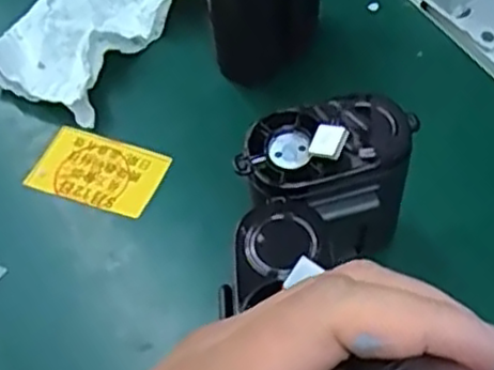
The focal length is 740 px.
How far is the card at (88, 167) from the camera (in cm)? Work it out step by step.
Endpoints: (41, 154), (157, 190)
Actual size ≈ 6.2 cm
Apparent size = √((157 − 41)² + (190 − 154)²) = 121 px
Depth = focal length × actual size ÷ apparent size = 740 × 6.2 ÷ 121 = 37.9 cm
